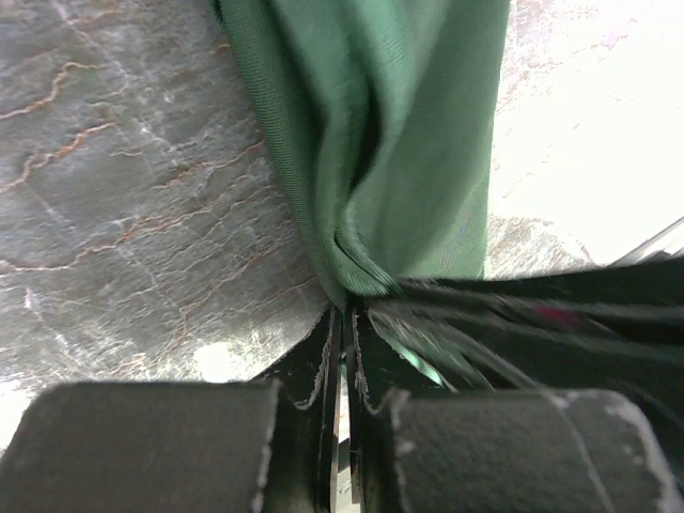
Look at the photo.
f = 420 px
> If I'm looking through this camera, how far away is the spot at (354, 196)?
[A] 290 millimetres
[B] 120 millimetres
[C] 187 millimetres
B
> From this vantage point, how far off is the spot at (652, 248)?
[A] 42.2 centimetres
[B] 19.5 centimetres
A
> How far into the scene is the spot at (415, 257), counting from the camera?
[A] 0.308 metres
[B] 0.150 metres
B
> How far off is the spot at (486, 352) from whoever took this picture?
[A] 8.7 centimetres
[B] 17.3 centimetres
A
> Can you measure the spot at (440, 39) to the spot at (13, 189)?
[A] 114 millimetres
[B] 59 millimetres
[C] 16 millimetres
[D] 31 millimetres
A
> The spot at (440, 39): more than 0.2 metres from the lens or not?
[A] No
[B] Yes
A
